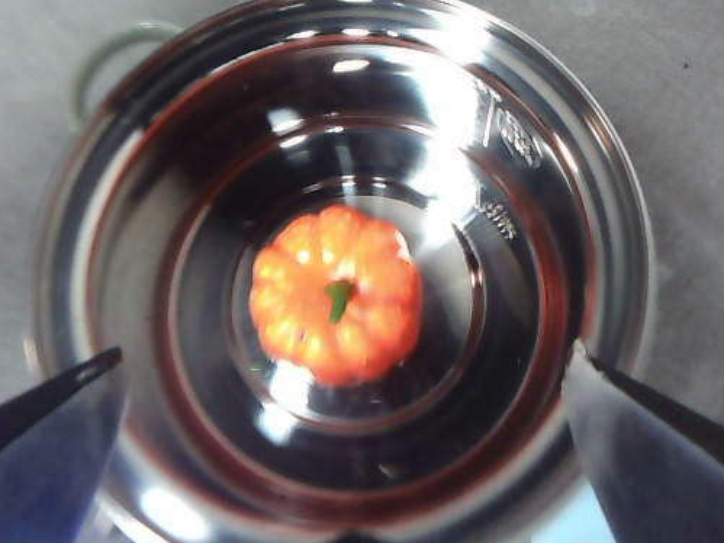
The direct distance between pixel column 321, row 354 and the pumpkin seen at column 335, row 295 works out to 1.0 inches.
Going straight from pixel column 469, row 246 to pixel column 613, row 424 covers 9.8 inches.
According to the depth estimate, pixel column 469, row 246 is 14.0 inches from the camera.
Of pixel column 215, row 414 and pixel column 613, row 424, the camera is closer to pixel column 613, row 424.
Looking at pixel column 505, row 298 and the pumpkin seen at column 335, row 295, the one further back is pixel column 505, row 298.
